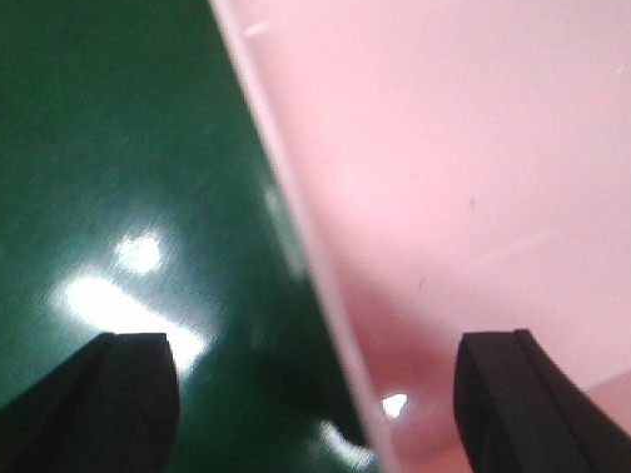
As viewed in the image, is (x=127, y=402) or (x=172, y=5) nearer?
(x=127, y=402)

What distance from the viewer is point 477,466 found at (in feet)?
0.333

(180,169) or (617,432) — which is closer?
(617,432)

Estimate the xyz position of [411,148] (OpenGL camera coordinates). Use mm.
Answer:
(40, 37, -257)

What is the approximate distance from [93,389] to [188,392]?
15.0 centimetres

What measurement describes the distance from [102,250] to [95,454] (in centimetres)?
17.3

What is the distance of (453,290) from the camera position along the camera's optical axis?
248 mm

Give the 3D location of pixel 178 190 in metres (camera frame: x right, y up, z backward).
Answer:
(-0.055, 0.019, -0.250)

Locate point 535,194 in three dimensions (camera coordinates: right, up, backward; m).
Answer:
(0.091, 0.018, -0.257)

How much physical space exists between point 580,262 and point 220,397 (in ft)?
0.501

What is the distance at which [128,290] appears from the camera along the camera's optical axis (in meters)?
0.244

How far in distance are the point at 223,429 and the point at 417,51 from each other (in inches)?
6.84

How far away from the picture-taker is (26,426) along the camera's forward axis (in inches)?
3.29

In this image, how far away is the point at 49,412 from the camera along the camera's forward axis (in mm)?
87

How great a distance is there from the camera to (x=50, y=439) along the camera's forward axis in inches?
3.28

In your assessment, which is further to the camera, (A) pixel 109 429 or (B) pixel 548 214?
(B) pixel 548 214

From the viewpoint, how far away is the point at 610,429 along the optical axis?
0.280 ft

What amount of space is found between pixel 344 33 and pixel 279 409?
0.516ft

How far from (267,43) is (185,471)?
173mm

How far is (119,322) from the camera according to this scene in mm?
242

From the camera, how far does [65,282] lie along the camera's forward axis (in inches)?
9.55
